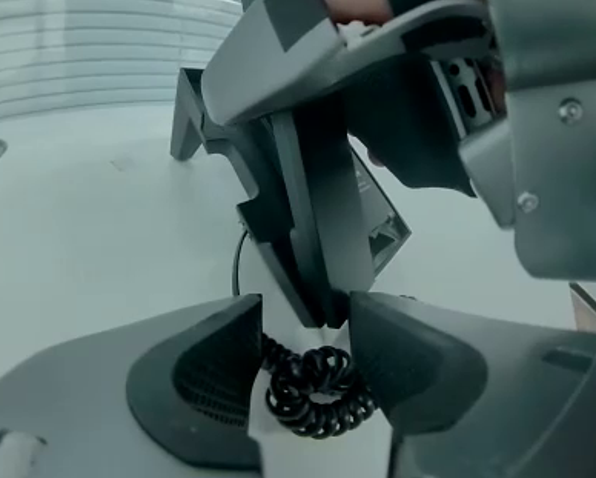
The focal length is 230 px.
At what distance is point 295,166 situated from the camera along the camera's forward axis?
0.355 ft

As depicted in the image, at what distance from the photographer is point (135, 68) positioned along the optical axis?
245mm

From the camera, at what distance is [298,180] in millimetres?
111

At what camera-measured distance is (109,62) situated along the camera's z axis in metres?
0.214

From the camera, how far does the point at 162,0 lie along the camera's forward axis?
0.626 ft

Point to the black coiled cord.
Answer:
(321,392)

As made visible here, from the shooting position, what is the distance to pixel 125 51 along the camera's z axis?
0.217 meters

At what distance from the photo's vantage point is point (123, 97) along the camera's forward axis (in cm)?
26.4

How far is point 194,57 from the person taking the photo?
28.7cm
